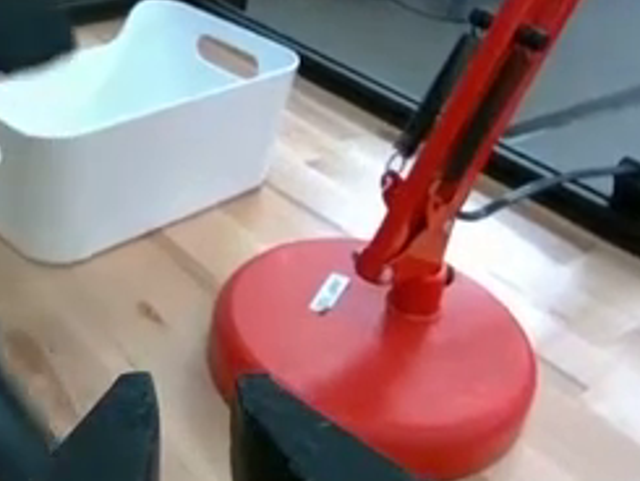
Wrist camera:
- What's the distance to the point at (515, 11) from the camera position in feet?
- 1.2 feet
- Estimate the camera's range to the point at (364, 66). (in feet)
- 10.0 feet
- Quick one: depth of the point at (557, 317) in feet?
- 1.6 feet
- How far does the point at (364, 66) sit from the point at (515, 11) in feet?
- 9.0 feet
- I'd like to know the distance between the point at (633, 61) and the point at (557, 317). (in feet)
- 10.4 feet
